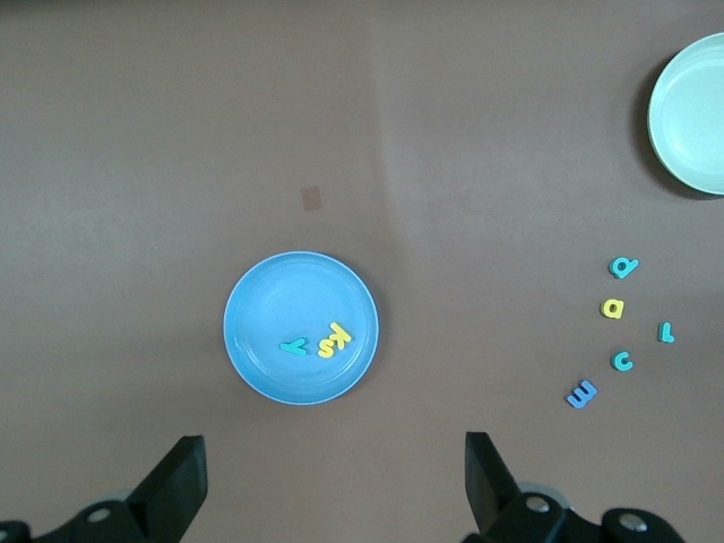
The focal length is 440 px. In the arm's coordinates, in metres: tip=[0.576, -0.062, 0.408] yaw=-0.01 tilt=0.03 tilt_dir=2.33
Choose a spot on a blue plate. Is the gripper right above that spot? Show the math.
Blue plate: at (285, 304)
Going straight down, the gripper lands at: (364, 303)
Offset right in the image: about -0.103 m
Offset up in the image: about 0.000 m
Image right, in the arm's axes = (cos(yaw), sin(yaw)) = (cos(-0.01), sin(-0.01)) = (1.000, -0.010)
Image up, in the arm's axes = (-sin(yaw), cos(yaw)) = (0.010, 1.000)
Move = offset right * image right + offset up * image up = -0.103 * (1.000, -0.010) + 0.000 * (0.010, 1.000) = (-0.103, 0.001) m
Goal = tip + move = (0.576, -0.062) + (-0.103, 0.001) = (0.473, -0.061) m
Length of the move = sqrt((-0.103)^2 + 0.001^2) = 0.103 m
Lined up (within 0.02 m)? 0.103 >= 0.02, so no
